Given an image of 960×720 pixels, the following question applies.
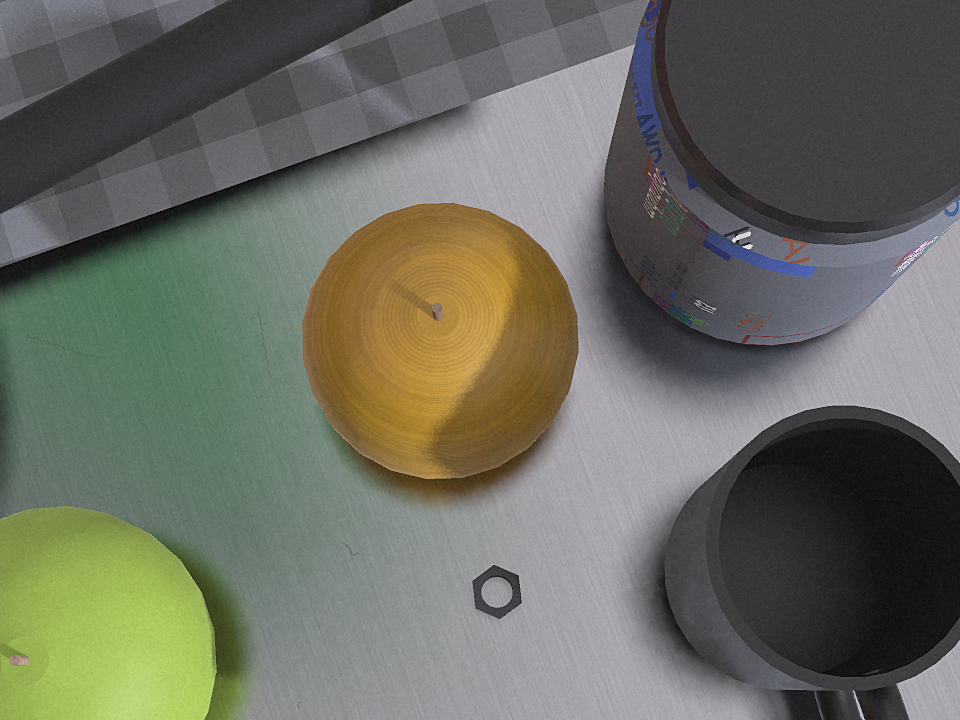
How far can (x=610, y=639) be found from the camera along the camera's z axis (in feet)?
1.708

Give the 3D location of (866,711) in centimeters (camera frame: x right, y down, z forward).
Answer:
(9.0, 8.2, 43.8)

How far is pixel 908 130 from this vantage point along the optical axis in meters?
0.415

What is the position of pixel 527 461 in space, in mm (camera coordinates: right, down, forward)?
(13, 29, 529)

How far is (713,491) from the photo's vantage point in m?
0.437

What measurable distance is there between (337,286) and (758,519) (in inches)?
5.40

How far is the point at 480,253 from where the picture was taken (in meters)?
0.475

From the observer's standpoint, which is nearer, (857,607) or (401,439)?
(401,439)

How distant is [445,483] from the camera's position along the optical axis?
1.733 ft

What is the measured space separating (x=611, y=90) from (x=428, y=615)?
0.161 metres

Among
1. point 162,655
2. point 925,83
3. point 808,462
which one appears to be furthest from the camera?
point 808,462

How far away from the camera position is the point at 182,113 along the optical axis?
0.494 meters

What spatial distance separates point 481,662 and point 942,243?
17.8 centimetres

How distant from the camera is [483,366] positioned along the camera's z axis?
468mm

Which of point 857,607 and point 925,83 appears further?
point 857,607

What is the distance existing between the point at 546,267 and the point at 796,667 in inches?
4.90

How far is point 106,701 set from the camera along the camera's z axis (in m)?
0.450
